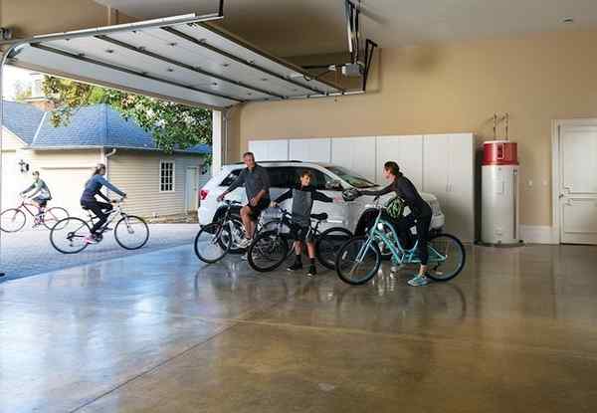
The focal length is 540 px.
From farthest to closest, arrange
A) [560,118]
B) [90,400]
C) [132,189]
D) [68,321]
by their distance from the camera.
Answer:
[132,189] > [560,118] > [68,321] > [90,400]

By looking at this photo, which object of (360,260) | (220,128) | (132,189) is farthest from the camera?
(132,189)

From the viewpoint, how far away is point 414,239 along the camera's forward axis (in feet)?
23.8

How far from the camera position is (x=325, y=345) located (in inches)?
179

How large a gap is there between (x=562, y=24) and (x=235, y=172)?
23.8 ft

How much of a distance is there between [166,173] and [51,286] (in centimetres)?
1538

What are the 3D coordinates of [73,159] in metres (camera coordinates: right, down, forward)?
(-8.43, -1.75, 20.31)

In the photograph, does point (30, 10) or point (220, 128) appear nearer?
point (30, 10)

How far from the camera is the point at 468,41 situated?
12094 mm

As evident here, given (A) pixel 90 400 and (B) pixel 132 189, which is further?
(B) pixel 132 189

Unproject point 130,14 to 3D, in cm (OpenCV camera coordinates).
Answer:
(-324, -371, 1048)

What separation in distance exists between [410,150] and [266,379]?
9.12 metres

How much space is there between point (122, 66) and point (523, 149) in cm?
842

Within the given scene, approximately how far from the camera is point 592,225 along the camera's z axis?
37.5ft

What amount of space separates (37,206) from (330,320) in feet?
41.5

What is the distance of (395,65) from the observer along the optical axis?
1277cm

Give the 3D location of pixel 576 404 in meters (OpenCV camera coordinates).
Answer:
(1.70, 1.21, 3.33)

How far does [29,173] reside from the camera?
824 inches

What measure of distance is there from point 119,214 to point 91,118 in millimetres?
13368

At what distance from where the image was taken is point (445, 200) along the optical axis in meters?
11.8

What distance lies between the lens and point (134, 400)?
135 inches

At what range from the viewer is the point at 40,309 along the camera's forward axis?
592cm
